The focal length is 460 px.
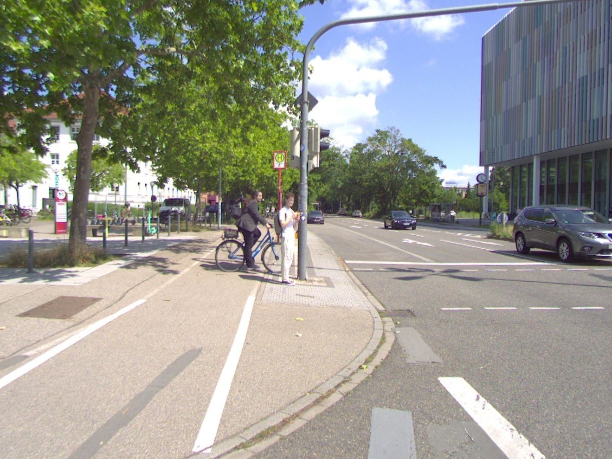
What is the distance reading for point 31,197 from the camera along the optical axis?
48.3 m

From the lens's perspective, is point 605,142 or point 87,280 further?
point 605,142

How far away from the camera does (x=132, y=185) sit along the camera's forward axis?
5496 cm

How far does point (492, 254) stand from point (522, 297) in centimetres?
828

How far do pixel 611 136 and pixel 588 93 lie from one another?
5556 mm

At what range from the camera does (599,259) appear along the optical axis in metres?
14.6

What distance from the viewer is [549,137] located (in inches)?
2171

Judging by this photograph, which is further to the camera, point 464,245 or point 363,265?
point 464,245

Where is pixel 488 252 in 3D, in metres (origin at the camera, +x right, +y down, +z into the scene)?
(6.41, 0.77, 16.77)

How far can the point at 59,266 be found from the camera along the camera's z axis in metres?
9.72

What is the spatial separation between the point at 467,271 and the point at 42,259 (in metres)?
10.2

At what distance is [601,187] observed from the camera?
54.0 metres

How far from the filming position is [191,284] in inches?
333

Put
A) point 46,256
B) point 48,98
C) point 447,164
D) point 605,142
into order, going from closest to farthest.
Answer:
point 46,256 < point 48,98 < point 605,142 < point 447,164

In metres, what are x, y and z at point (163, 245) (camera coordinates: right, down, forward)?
(-4.44, 0.48, 14.05)

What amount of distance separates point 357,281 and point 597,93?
1894 inches

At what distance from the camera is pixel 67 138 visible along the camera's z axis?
5430cm

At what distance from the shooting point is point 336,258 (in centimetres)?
1356

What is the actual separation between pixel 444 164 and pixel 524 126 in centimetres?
2021

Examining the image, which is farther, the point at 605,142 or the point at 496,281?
the point at 605,142

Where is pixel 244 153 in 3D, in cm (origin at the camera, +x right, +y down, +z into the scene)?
(-285, -338, 2098)

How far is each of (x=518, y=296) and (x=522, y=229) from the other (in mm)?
9429

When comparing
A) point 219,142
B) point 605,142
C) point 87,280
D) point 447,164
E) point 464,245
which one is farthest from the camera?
point 447,164
